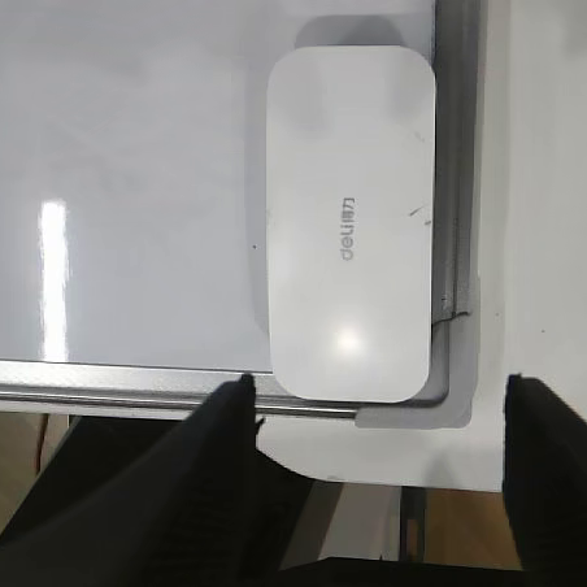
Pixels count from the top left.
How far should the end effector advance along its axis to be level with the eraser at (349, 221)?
approximately 4.7 in
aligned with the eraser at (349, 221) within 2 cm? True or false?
true
